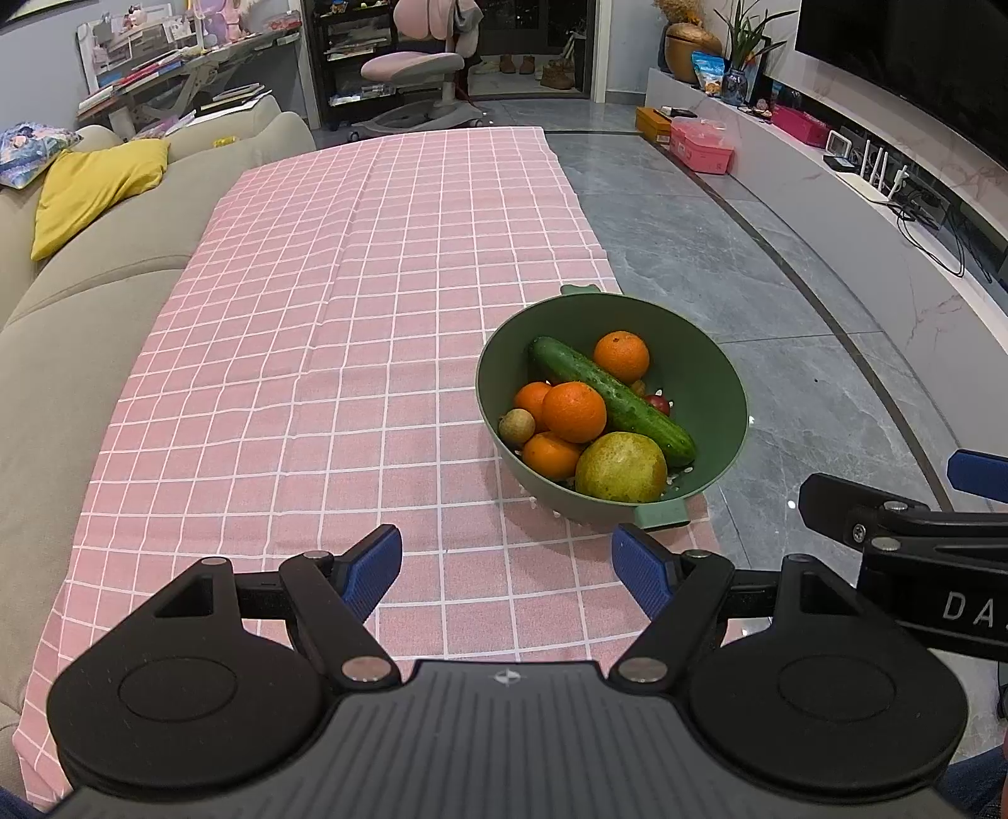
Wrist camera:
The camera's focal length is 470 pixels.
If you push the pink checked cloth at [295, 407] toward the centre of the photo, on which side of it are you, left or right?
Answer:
left
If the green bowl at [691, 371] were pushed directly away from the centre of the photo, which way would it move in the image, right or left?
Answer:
right
